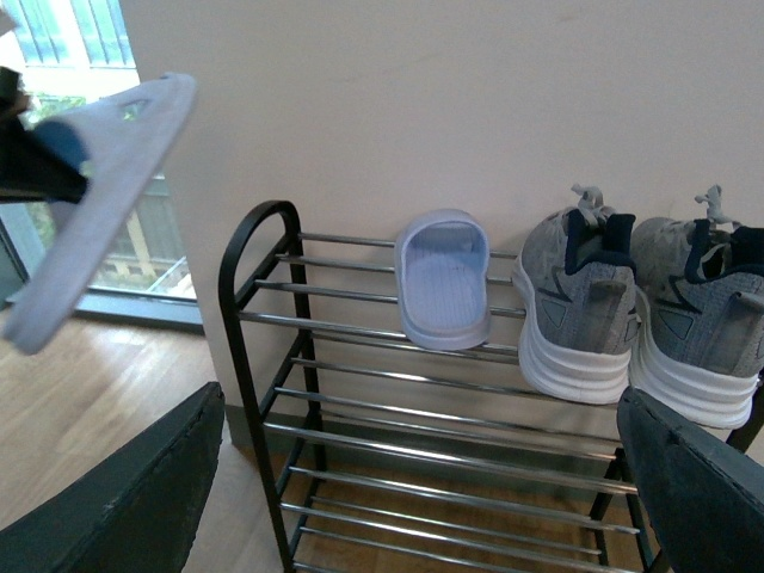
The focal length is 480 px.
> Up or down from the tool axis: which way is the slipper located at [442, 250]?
You'd move down.
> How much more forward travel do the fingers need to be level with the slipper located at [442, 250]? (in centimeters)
About 38.7 cm, forward only.
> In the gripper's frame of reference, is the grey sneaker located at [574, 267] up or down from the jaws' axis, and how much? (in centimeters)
The gripper should go 7.9 cm down.
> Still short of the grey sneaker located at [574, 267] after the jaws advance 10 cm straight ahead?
Yes
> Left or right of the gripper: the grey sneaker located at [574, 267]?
I'm going with right.
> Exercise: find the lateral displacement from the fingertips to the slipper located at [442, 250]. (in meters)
Close to 0.054 m to the right.
